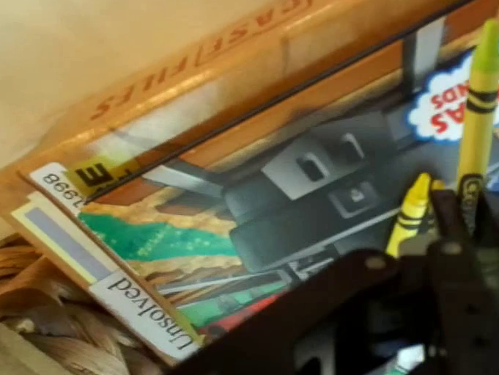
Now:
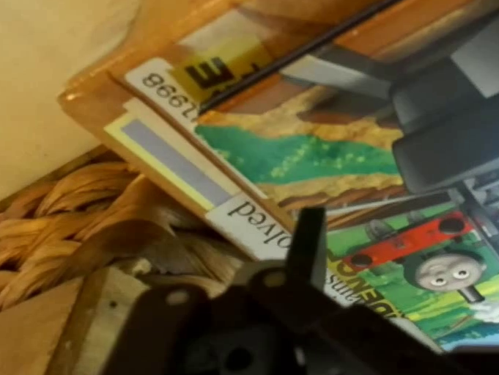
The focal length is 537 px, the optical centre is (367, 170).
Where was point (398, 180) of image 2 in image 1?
[238, 261]
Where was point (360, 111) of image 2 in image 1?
[202, 206]
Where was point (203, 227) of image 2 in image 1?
[88, 300]
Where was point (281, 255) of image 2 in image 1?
[154, 326]
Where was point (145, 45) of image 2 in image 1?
[46, 153]
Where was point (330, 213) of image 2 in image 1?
[186, 288]
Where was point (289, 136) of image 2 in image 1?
[150, 223]
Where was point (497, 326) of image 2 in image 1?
out of view
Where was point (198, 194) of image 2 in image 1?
[84, 270]
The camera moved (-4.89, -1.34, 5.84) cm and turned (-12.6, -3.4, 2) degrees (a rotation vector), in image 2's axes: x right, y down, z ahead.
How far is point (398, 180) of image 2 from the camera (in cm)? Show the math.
In image 1: (238, 261)
Lens distortion: small
With the camera's turn undone = (238, 261) rotated by (12.6, 3.4, -2) degrees = (274, 145)
Parallax in x = 274 - 398 = -124 px
Pixels from centre = 274 - 367 = -93 px
Depth = (focal length * move right - pixels from centre * move ahead) / parallax = (537 * (-4.89) - (-93) * 5.84) / (-124) = (-2625.93 - (-543.12)) / (-124) = -2082.81 / (-124) = 16.8 cm
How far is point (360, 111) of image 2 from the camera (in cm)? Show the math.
In image 1: (202, 206)
Lens distortion: small
With the camera's turn undone = (202, 206) rotated by (12.6, 3.4, -2) degrees = (234, 93)
Parallax in x = 234 - 360 = -126 px
Pixels from centre = 234 - 367 = -133 px
Depth = (focal length * move right - pixels from centre * move ahead) / parallax = (537 * (-4.89) - (-133) * 5.84) / (-126) = (-2625.93 - (-776.72)) / (-126) = -1849.21 / (-126) = 14.7 cm
